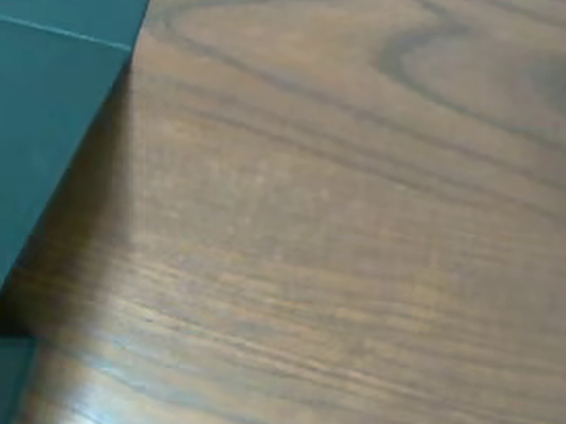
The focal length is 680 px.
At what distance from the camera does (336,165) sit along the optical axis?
0.369 m

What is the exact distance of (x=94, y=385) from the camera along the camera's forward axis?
1.148 feet

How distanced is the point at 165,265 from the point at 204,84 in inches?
4.07

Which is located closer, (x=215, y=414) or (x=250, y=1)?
(x=215, y=414)

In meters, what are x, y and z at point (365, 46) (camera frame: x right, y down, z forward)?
(0.045, -0.092, 0.380)

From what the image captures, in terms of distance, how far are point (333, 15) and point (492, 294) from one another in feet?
0.574

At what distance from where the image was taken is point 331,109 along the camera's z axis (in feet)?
1.228

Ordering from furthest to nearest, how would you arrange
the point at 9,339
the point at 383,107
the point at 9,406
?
1. the point at 383,107
2. the point at 9,406
3. the point at 9,339

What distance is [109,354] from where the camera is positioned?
1.157 feet

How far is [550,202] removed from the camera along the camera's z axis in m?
0.366

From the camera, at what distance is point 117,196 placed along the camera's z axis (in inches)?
14.41

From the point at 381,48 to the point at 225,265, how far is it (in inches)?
5.83

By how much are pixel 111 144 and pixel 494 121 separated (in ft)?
0.689

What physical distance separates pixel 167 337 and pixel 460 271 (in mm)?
158

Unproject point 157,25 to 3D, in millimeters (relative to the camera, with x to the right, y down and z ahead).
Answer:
(-72, -107, 382)

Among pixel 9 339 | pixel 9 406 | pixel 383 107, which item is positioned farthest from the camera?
pixel 383 107

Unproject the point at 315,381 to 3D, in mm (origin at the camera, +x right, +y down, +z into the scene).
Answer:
(16, 87, 351)

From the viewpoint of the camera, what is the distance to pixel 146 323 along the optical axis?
35.5 centimetres

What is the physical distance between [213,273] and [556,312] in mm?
179

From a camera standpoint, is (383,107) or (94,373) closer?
(94,373)

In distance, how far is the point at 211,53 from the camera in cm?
37.9

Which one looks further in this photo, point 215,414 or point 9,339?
point 215,414

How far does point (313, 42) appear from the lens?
1.248 feet
